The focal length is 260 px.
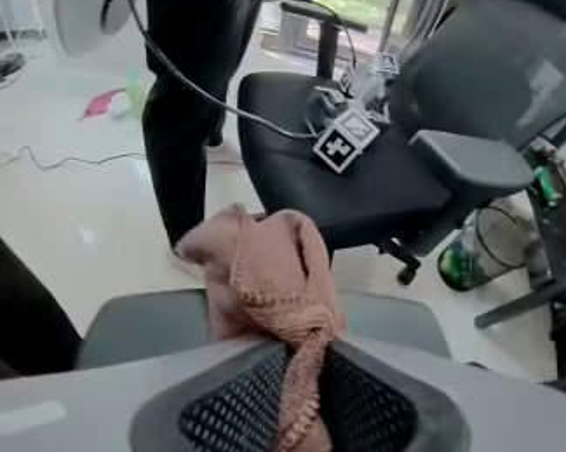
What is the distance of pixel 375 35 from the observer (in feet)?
4.701

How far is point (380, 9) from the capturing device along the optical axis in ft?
4.241

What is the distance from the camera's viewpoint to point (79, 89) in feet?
4.241

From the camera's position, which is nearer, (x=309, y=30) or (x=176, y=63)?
(x=176, y=63)

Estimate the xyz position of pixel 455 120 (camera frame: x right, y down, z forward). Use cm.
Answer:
(41.2, -25.0, 52.2)

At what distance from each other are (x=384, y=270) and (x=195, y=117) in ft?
2.461

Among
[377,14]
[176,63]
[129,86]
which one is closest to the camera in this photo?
[176,63]

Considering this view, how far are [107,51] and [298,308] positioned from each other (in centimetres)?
193.0

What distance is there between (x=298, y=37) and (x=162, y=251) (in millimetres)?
1658

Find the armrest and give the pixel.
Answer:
[143,322]

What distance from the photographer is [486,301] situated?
2.661 ft

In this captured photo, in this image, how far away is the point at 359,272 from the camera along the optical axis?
2.842ft

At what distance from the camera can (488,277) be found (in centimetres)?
74.6

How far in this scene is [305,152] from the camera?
46.7cm

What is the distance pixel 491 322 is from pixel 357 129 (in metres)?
0.795

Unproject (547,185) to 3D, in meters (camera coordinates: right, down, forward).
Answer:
(0.901, -0.121, 0.638)

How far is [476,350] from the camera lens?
28.35 inches

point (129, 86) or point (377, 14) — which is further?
point (377, 14)

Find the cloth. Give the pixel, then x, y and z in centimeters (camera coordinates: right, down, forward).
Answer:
(267, 270), at (-0.7, 2.0, 12.0)
